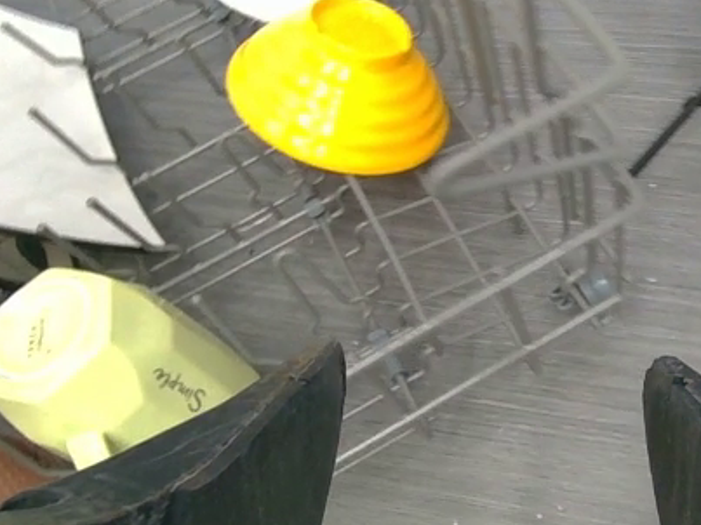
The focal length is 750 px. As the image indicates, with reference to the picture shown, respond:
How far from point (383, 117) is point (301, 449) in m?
0.310

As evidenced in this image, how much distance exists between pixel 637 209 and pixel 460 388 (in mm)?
154

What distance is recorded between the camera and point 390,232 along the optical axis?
0.486 m

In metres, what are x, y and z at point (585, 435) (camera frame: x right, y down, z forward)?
(0.127, 0.094, 0.391)

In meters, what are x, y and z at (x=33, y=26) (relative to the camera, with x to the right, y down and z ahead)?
(-0.208, -0.159, 0.566)

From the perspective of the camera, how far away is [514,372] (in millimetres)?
420

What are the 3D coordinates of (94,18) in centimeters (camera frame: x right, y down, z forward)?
(-19.4, -19.1, 64.5)

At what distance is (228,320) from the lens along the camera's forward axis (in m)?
0.494

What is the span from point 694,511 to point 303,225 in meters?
0.421

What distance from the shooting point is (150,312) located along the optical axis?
1.133ft

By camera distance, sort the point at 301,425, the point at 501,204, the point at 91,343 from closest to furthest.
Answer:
the point at 301,425 → the point at 91,343 → the point at 501,204

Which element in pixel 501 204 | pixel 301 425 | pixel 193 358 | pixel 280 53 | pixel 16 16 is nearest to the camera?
pixel 301 425

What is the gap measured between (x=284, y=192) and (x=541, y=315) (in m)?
0.197

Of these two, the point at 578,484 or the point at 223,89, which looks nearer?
the point at 578,484

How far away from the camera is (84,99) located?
0.544m

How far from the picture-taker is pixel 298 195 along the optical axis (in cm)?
52.1

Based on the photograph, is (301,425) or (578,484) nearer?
(301,425)

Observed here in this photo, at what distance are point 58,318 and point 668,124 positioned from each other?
362mm

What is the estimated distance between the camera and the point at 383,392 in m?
0.440

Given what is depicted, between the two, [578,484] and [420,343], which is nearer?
[578,484]

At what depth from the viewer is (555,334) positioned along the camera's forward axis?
0.422 meters

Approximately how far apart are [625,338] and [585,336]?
2.3 centimetres

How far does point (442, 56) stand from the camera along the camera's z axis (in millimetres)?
525
